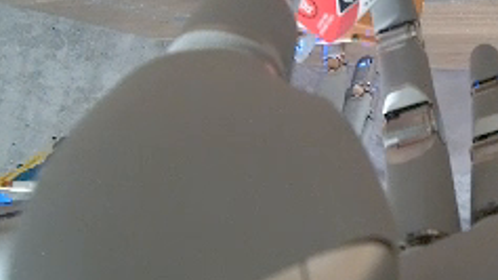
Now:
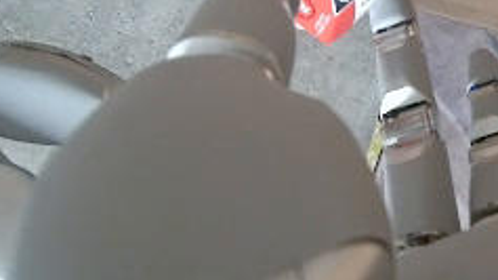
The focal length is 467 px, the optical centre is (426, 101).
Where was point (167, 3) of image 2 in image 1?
out of view
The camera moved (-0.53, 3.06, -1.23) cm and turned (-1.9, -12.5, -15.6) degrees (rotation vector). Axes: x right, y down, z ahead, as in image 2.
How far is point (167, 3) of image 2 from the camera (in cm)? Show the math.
In image 1: out of view, so can't triangulate
Estimated depth ≈ 71.6 cm
